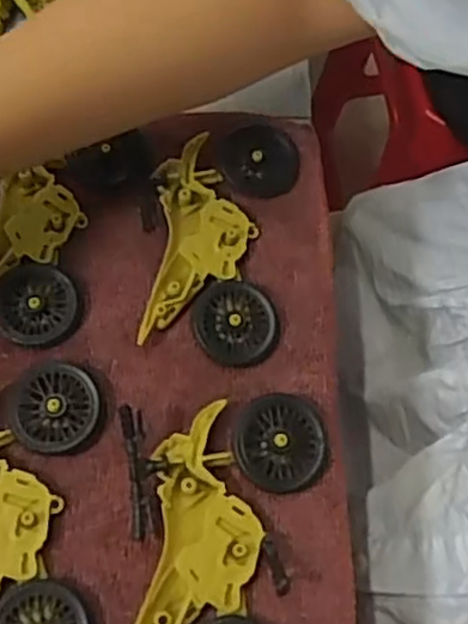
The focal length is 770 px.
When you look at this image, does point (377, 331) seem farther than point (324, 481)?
Yes

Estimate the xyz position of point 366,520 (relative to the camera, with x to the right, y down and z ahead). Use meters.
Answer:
(0.068, 0.105, 0.418)

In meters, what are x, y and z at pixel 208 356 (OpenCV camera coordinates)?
(-0.011, 0.018, 0.344)

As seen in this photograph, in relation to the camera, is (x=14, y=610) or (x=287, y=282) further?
(x=287, y=282)

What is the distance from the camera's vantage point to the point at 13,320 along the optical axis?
1.122 ft

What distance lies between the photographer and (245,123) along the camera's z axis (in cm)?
38.0

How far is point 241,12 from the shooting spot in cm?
29.9

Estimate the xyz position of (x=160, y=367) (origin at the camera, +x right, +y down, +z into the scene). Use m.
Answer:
(-0.032, 0.023, 0.343)

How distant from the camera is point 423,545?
1.234 feet

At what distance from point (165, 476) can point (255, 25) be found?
0.184 m

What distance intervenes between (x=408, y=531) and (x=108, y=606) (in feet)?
0.508

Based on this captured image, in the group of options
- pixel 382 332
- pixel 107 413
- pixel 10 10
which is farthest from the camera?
pixel 382 332

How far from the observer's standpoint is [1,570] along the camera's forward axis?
0.307m

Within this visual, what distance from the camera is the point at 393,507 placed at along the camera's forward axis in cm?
40.5

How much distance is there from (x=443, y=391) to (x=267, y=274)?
11.3 centimetres

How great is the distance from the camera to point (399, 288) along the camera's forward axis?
17.52 inches

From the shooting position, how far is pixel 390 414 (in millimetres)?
434

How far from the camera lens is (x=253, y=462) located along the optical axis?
32.4 centimetres

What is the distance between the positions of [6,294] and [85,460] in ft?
0.269

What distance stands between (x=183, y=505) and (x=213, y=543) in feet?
0.059

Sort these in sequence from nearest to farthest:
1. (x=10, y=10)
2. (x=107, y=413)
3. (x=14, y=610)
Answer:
(x=14, y=610) → (x=107, y=413) → (x=10, y=10)

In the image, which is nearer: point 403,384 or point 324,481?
point 324,481

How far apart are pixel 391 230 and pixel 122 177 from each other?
7.16 inches
